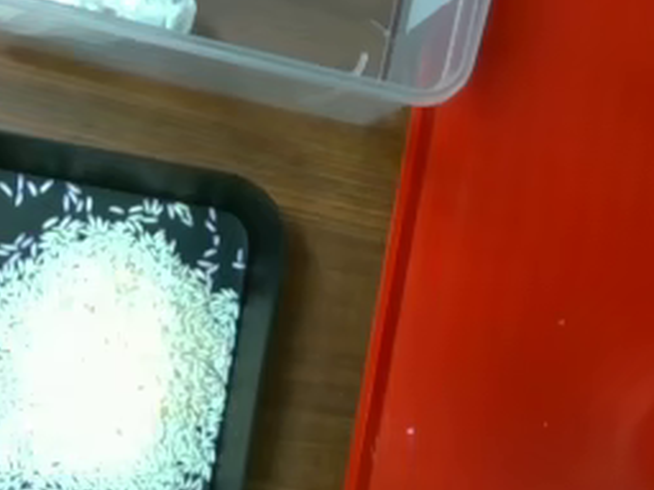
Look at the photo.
**Please tell me the depth of the point at x=118, y=452 as seen from the camera. (in millimetres)**
I'd estimate 356 mm.

**How far is the point at x=323, y=141 from where the picture was taken in millimetres?**
Depth: 386 mm.

**What is the distance between the camera and the point at x=277, y=179 in millimetres?**
Close to 380 mm.

**How far is the point at x=277, y=179 to the point at x=323, y=141 in millimetres?**
It comes to 28 mm.

**At what distance from the camera does the point at x=542, y=445 appear in millimetres?**
I'd say 395 mm.

**Given 930 mm, is the point at x=284, y=361 nearer the camera than that? Answer yes or no.**
Yes

